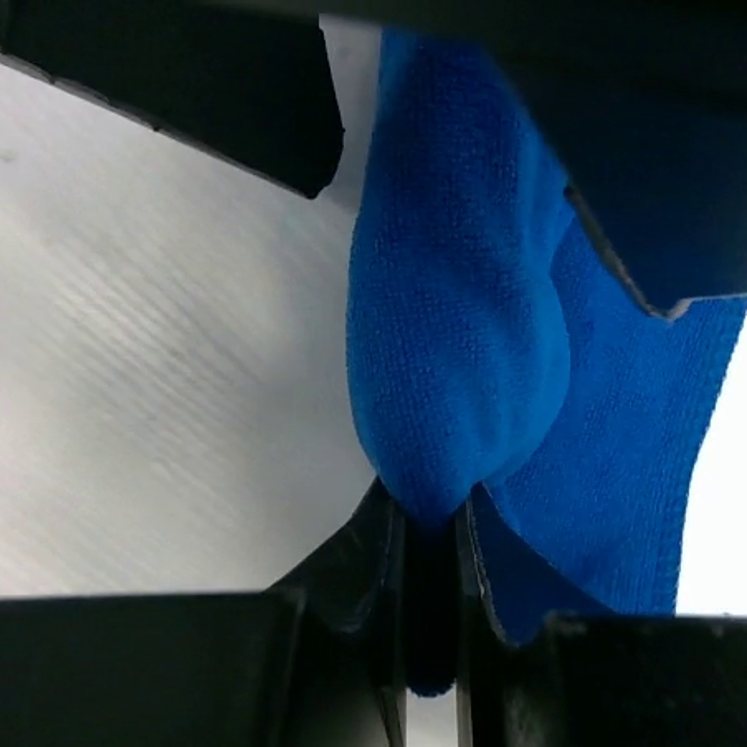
1. How far apart are the fingertips and the blue towel located at (508, 371) in mm?
40 mm
